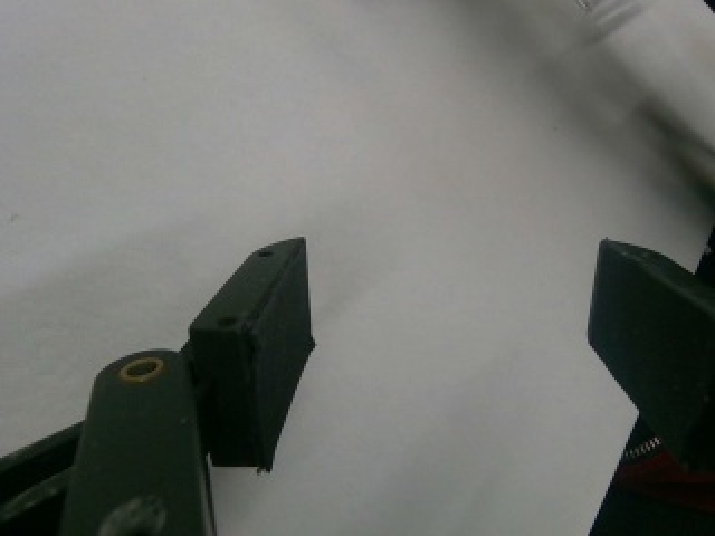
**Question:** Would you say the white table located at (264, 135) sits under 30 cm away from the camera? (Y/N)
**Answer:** Y

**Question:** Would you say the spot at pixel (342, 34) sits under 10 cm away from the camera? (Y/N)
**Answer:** N

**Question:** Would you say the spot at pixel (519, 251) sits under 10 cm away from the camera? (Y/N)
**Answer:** N

